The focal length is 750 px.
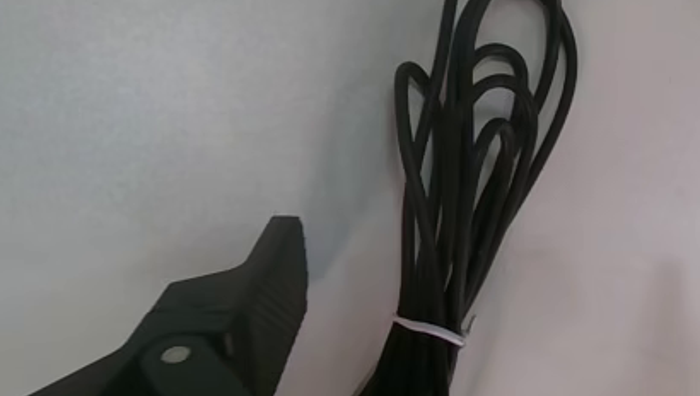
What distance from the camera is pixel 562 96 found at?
171 millimetres

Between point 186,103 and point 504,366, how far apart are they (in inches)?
3.65

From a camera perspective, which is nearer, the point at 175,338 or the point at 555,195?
the point at 175,338

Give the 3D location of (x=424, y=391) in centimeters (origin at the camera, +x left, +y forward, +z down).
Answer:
(-1.6, 16.1, 4.2)

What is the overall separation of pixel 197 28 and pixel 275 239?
0.190 feet

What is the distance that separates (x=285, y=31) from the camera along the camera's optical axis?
0.564 ft

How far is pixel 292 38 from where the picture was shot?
0.563ft

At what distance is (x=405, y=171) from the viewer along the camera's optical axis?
170 millimetres

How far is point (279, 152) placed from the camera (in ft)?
0.559

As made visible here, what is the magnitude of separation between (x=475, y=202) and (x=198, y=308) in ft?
0.240

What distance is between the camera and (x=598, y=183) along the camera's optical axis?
17.3 cm

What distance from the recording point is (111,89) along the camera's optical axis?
170 mm

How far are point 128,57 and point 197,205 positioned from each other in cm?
3.5

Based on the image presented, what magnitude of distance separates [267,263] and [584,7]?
0.101 meters

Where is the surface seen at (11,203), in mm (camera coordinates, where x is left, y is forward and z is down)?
(69, 168, 1)

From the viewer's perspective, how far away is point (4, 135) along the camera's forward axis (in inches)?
6.65

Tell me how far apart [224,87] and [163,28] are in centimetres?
1.8

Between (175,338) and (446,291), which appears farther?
(446,291)

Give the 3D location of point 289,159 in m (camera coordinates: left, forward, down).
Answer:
(0.013, 0.171, -0.009)

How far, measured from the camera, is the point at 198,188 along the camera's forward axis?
0.557ft

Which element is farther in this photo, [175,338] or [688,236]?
[688,236]
